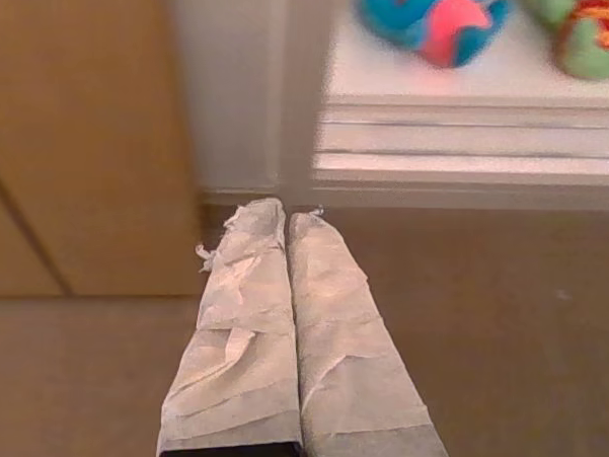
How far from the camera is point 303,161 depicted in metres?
0.712

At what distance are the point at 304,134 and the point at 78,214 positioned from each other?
0.241m

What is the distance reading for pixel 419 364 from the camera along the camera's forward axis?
72.1cm

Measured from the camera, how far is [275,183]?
2.407 feet

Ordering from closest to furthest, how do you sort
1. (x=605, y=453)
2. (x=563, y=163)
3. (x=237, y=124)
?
(x=237, y=124) → (x=605, y=453) → (x=563, y=163)

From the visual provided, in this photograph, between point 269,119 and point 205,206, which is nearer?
point 269,119

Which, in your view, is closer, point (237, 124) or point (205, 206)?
point (237, 124)

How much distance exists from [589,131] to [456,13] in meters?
0.203

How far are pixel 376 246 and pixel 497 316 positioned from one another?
0.499ft

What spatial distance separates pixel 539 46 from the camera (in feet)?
2.724

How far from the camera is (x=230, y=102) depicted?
59.9 cm

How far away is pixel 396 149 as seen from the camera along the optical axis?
76.7cm

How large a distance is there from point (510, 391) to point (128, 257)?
1.383 ft

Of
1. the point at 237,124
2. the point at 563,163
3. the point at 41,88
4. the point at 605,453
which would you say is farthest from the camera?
the point at 563,163

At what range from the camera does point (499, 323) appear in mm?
752

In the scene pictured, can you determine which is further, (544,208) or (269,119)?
(544,208)

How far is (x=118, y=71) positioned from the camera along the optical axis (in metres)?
0.389

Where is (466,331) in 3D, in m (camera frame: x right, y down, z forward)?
(0.174, 0.114, 0.744)

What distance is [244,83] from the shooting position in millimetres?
579

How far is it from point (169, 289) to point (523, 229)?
0.418m

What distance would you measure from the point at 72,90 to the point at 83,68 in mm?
24

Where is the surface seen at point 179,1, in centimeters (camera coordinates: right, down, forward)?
(-9.3, -16.7, 48.2)

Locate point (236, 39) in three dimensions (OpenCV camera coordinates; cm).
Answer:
(-5.5, -15.0, 52.6)
